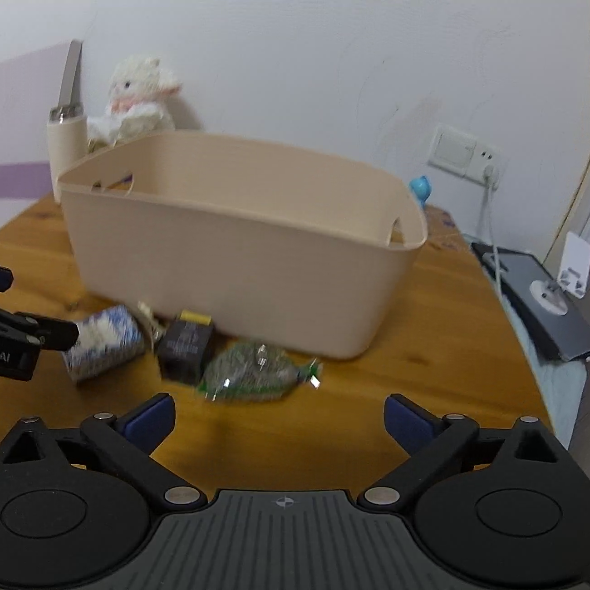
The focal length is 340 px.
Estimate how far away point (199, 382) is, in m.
0.234
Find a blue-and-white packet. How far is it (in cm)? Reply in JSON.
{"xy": [105, 341], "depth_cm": 23.1}
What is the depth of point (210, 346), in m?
0.244
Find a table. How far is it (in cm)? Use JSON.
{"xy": [445, 363], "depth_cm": 30.1}
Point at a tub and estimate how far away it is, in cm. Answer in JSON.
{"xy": [241, 241], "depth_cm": 20.6}
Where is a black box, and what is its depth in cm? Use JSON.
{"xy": [187, 347], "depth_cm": 23.0}
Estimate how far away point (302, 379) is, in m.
0.261
